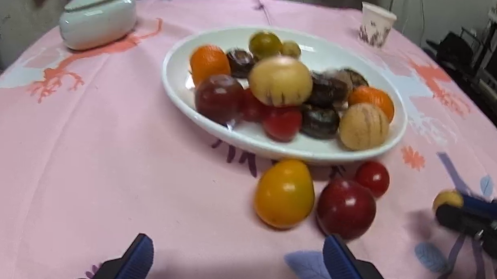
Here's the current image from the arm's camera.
Seen from the camera, is the motion left or right when the hand shifts sideways from where the orange-yellow tomato at (283, 202) is to where the tan fruit at (364, 122) is? -> Right
If the image were displayed upside down on a monitor, which of the orange-yellow tomato at (283, 202) or the tan fruit at (364, 122) would a viewer see further down the screen? -> The tan fruit
To bring the orange-yellow tomato at (283, 202) toward the tan fruit at (364, 122), should the gripper drag it leftward in the image? -> No
